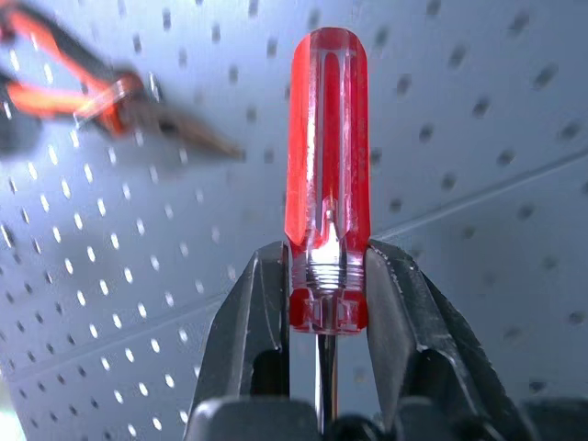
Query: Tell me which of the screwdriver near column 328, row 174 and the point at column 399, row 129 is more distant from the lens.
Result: The point at column 399, row 129.
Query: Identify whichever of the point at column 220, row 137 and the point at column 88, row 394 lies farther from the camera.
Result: The point at column 88, row 394.
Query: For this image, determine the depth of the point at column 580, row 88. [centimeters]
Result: 14.3 cm.
